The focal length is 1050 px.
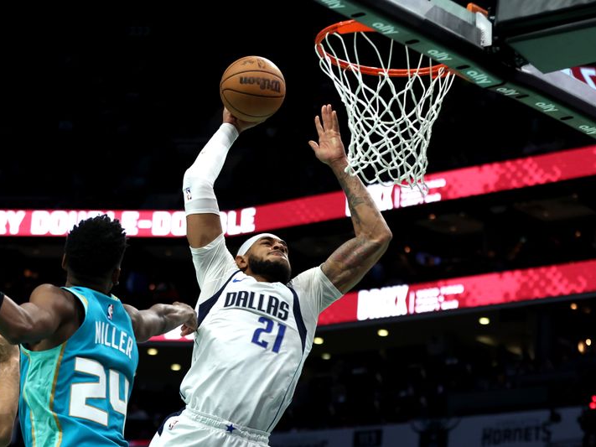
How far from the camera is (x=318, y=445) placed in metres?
13.4

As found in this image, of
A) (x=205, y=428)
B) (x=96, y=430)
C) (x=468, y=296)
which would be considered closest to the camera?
(x=96, y=430)

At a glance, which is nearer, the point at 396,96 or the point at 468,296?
the point at 396,96

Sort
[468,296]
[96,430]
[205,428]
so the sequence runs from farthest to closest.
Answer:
1. [468,296]
2. [205,428]
3. [96,430]

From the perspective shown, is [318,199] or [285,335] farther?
[318,199]

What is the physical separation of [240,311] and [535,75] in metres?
1.60

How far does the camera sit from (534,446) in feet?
38.4

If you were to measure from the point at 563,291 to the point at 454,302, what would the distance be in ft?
4.80

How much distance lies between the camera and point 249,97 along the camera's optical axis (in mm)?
5208

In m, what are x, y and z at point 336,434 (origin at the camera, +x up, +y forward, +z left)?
(-2.68, 13.36, -0.49)

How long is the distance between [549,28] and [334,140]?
1.52 meters

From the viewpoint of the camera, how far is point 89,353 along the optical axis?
11.2 ft

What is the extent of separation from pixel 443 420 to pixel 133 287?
6.37m

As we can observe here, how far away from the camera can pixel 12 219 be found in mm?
16071

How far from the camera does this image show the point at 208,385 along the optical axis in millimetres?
4450

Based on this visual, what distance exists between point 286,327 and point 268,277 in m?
0.27

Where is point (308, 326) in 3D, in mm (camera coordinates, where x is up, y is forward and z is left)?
(-464, 4715, -45)

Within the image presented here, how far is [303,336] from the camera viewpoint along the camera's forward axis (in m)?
4.67

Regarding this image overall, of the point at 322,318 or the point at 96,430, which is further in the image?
the point at 322,318

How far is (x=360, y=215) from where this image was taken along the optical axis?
16.4 feet

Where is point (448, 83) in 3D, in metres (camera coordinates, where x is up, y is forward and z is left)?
(0.75, 5.58, -0.80)

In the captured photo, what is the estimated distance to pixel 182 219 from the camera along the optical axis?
15.9 m

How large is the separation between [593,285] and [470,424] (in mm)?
2310
